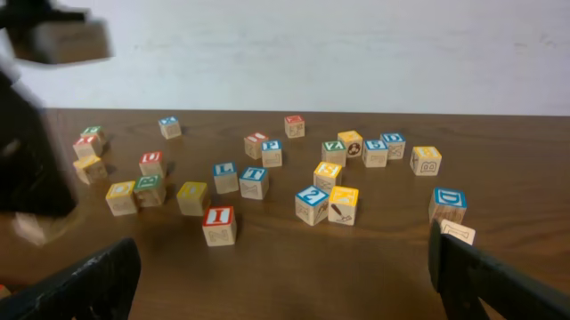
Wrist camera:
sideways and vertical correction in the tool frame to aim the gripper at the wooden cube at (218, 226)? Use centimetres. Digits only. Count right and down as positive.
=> [-7, 12]
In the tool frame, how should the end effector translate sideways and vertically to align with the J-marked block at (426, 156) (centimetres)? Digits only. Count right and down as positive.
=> [20, 9]
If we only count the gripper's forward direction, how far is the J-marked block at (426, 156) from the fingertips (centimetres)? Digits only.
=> 30
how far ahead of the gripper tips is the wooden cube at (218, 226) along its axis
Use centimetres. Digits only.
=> 17
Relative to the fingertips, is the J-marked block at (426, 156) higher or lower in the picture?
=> higher
